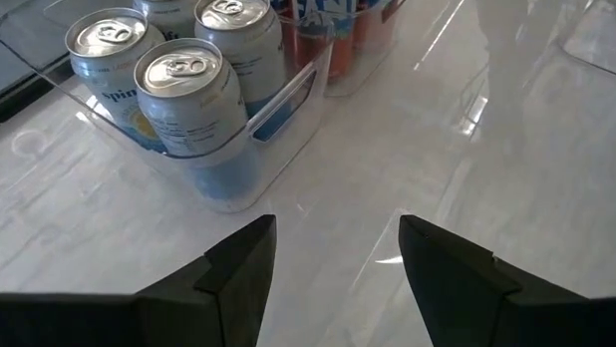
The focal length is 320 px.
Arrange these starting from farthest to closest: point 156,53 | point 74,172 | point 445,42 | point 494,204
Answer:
point 445,42
point 74,172
point 494,204
point 156,53

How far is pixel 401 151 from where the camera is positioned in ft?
1.03

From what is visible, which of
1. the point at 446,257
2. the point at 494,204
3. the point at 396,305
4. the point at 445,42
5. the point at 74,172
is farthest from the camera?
the point at 445,42

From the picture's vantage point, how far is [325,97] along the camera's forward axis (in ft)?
1.16

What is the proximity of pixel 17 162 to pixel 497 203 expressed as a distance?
0.46 m

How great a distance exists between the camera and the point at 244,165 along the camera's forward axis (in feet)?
0.79

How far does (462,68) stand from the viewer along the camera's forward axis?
1.223 ft

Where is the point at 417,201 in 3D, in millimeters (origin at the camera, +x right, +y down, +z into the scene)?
(97, 25, 285)

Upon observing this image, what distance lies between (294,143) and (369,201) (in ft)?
0.30

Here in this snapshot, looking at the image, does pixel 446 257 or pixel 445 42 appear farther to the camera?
pixel 445 42

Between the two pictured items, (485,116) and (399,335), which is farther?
(485,116)

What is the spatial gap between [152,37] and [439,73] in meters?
0.30

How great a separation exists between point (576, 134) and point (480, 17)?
201mm

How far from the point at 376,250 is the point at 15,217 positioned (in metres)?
0.32

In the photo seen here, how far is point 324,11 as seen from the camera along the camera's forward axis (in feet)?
0.96

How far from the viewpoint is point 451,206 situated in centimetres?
28.2

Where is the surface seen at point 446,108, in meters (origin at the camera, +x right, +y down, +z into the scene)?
(0.147, -0.070, 0.341)

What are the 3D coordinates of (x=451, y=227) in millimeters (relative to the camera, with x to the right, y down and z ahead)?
(122, 46, 272)

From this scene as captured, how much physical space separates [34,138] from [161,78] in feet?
0.77

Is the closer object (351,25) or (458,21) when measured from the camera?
(351,25)

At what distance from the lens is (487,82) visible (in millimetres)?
360

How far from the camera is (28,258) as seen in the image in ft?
0.88

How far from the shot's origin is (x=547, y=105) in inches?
13.39
